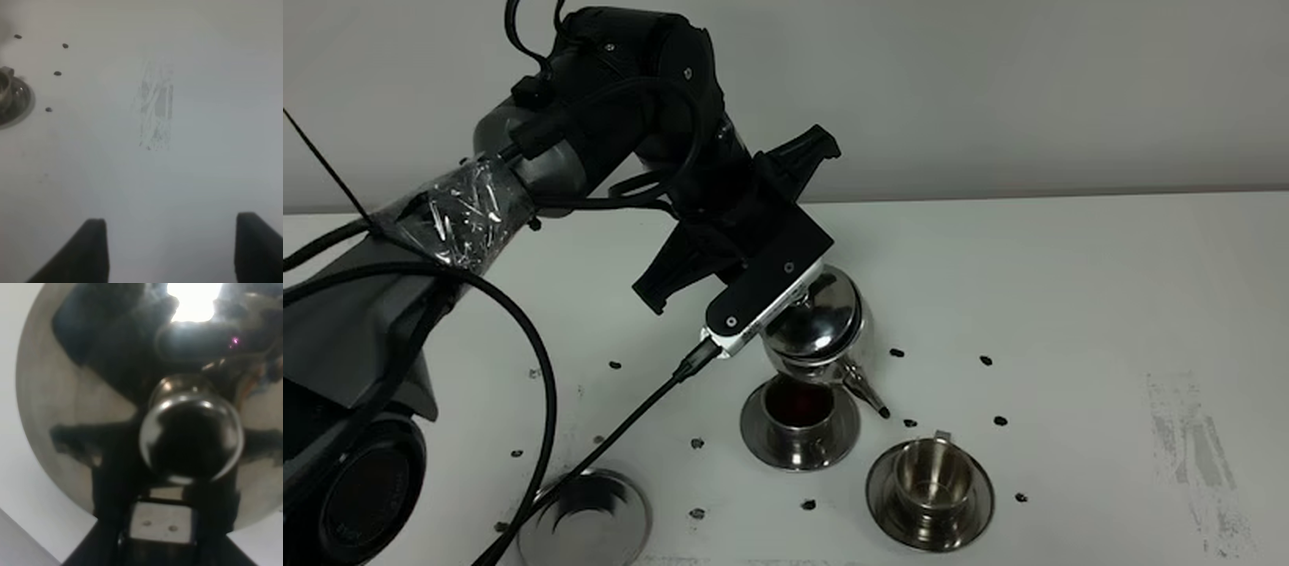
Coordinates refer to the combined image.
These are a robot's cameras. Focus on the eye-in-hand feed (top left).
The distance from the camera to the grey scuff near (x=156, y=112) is 31 cm.
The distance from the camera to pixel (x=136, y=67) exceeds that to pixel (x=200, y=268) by 12 cm.
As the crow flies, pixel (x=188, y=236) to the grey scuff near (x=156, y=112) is 12 cm.
